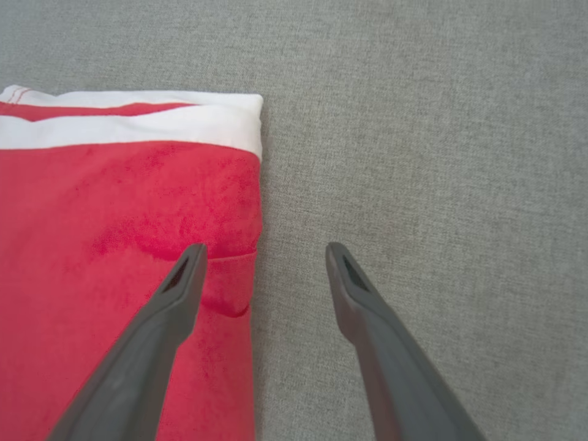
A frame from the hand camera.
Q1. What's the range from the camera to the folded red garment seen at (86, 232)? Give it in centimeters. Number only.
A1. 12.0

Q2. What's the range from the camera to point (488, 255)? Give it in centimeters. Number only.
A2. 12.7

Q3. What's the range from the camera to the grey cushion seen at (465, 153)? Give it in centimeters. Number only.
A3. 13.5

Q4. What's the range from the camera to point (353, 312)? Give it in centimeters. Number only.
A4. 8.0

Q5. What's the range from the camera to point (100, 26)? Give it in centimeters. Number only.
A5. 19.0

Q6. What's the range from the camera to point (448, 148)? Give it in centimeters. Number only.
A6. 13.7

